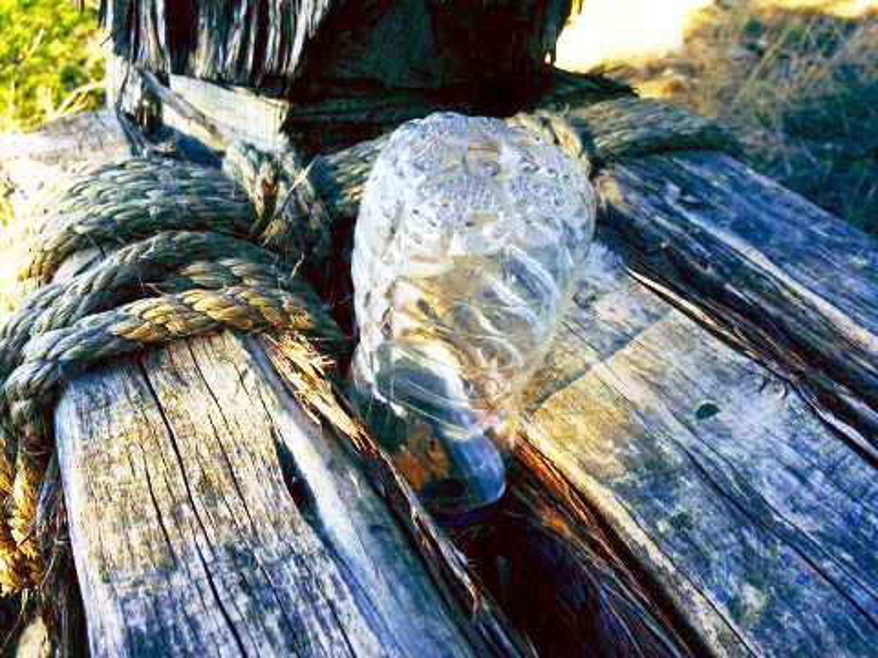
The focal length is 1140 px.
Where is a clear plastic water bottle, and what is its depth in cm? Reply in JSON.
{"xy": [461, 293], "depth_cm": 36.0}
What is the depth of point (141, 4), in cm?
46.8
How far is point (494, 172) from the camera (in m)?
0.360
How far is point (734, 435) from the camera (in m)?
0.360
